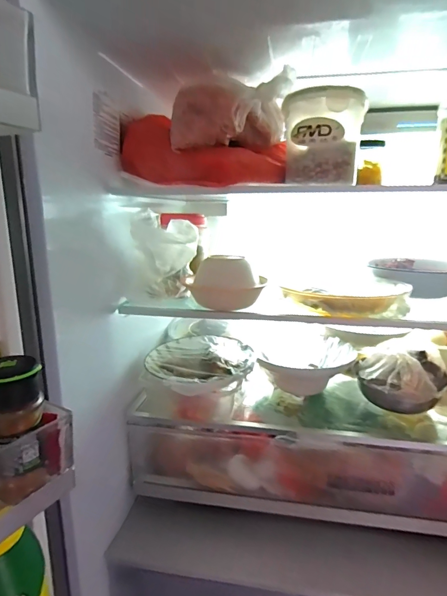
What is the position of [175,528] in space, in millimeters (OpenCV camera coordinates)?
(-84, 403, 654)

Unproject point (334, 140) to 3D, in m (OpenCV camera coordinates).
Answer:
(0.137, -0.195, 0.456)

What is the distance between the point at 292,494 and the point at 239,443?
0.357ft

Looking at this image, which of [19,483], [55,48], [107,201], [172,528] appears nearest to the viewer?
[19,483]

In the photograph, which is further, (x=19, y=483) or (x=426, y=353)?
(x=426, y=353)

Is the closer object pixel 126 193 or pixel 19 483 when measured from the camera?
pixel 19 483

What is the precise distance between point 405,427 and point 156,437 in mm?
411

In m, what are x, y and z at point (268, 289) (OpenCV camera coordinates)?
(0.067, -0.013, 0.552)

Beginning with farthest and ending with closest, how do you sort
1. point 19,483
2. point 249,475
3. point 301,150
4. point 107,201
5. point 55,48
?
point 249,475 > point 107,201 > point 301,150 > point 55,48 > point 19,483

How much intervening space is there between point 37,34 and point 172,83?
28.2 cm

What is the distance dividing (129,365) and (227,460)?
0.731 feet

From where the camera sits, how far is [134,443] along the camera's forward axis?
2.015 feet

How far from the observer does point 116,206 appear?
54.8cm

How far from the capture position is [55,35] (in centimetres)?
40.0

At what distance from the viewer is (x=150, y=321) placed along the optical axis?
0.749 m

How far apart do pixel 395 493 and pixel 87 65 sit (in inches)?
27.89

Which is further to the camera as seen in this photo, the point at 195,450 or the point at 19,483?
the point at 195,450

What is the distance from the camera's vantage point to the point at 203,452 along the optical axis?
24.20 inches

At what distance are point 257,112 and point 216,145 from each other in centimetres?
8.0

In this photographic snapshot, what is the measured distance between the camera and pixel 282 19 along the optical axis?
0.656 metres

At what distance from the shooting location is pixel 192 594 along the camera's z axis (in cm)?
61.4

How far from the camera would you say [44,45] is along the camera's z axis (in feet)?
1.260

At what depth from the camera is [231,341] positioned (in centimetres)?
66.5
